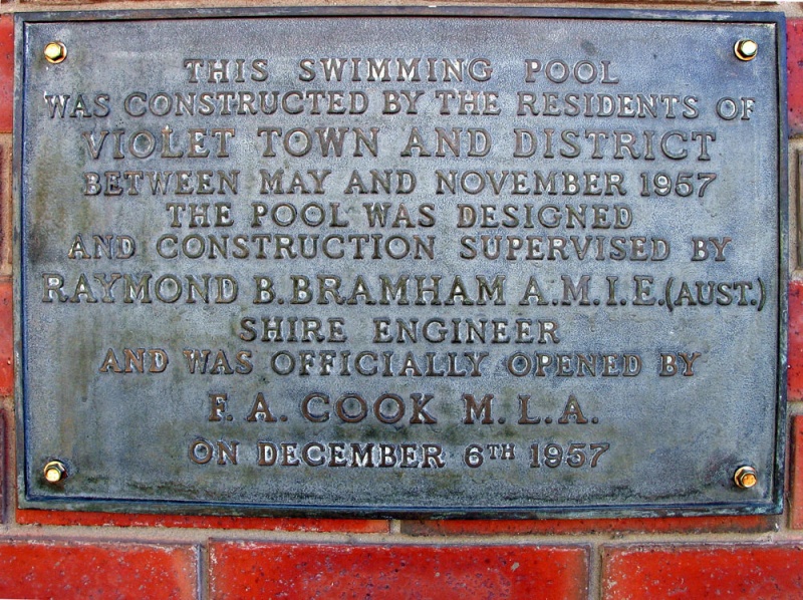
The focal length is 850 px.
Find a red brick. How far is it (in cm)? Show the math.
Pixel: (197, 521)
Endpoints: (16, 518), (386, 527)
Size in the image = sqrt((386 - 16)**2 + (527 - 518)**2) = 370 px
Physical size ~ 22.8 cm
Distance = focal length * physical size / size in the image = 850 * 22.8 / 370 = 52.4 cm
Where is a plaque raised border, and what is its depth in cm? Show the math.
Pixel: (387, 489)
Endpoints: (20, 344), (785, 332)
Size in the image = sqrt((785 - 20)**2 + (344 - 332)**2) = 765 px
Physical size ~ 45.7 cm
Distance = focal length * physical size / size in the image = 850 * 45.7 / 765 = 50.8 cm
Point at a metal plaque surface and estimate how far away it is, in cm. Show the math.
Pixel: (402, 262)
Endpoints: (22, 262), (781, 262)
Size in the image = 781 - 22 = 759 px
Physical size ~ 45.1 cm
Distance = focal length * physical size / size in the image = 850 * 45.1 / 759 = 50.5 cm
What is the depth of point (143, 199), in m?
0.506
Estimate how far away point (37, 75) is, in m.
0.511
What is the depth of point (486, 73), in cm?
50.5
